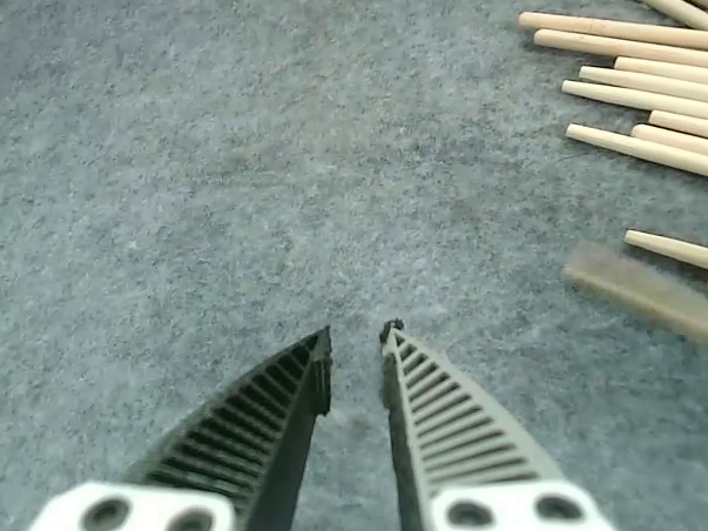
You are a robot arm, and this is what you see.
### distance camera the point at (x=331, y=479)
6.3 in.

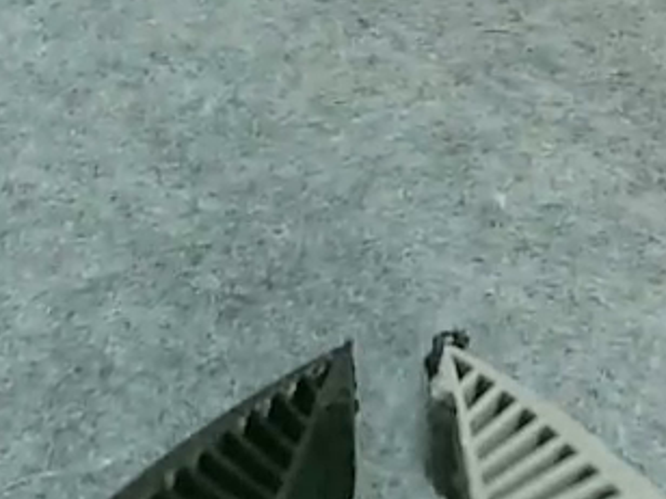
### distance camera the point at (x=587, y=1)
10.9 in.

